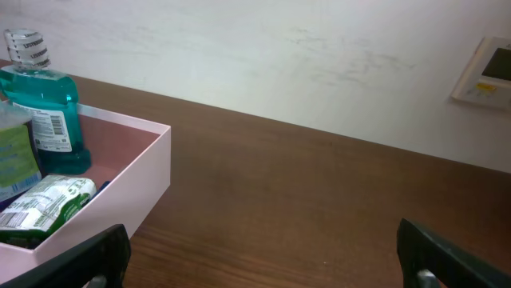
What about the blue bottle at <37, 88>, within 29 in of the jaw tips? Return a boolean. True
